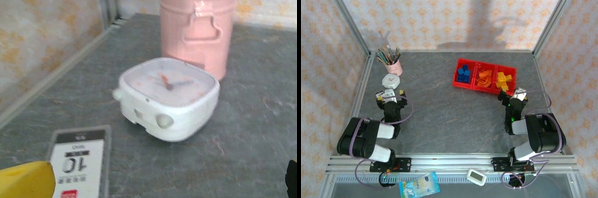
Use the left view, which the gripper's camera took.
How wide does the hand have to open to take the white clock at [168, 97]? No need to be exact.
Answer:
Edge to edge, the white clock at [168, 97] spans 101 mm.
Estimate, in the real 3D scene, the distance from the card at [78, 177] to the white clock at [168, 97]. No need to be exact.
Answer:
The 3D distance between the card at [78, 177] and the white clock at [168, 97] comes to 104 mm.
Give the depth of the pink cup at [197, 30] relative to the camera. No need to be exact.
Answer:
The camera sees the pink cup at [197, 30] at a depth of 259 mm.
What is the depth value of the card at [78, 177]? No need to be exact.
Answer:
Seen from the camera, the card at [78, 177] lies at a depth of 197 mm.
